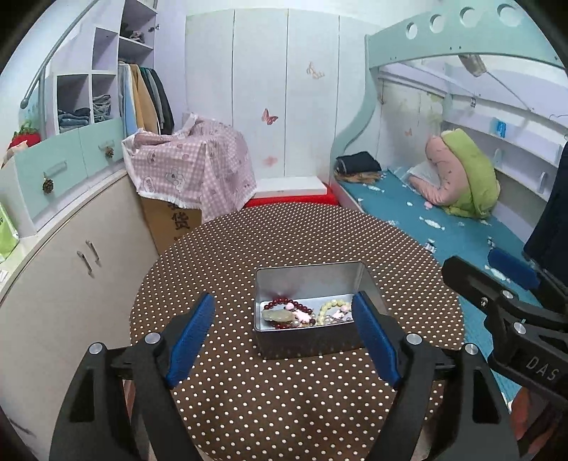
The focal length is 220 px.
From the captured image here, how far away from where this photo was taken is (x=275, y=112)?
149.3cm

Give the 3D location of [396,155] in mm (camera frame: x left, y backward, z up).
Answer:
(-1016, -1725, 757)

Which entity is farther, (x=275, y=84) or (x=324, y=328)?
(x=275, y=84)

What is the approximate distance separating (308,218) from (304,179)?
4.266 feet

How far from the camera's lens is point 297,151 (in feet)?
5.547

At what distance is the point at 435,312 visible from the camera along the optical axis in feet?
0.895

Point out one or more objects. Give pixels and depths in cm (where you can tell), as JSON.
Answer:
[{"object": "red stool", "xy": [291, 200]}, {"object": "pink checked cloth", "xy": [192, 167], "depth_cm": 90.1}, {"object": "white cabinet", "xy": [71, 270]}, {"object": "open metal tin", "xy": [308, 282], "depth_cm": 29.7}, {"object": "dark red bead bracelet", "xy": [284, 302]}, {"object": "pale yellow bead bracelet", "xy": [331, 304]}]

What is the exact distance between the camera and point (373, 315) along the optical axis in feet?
0.298

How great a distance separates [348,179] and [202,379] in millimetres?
1574

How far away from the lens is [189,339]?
0.078 metres

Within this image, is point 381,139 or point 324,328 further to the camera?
point 381,139

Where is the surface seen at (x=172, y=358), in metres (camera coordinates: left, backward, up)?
(0.041, -0.063, -0.044)

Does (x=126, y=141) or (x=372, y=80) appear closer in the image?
(x=126, y=141)

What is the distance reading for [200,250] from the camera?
0.423 metres

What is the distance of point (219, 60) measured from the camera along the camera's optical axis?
3.886 feet

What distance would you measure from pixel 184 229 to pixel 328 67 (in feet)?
5.168

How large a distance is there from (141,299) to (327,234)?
38.8 cm

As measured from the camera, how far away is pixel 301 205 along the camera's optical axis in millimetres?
581
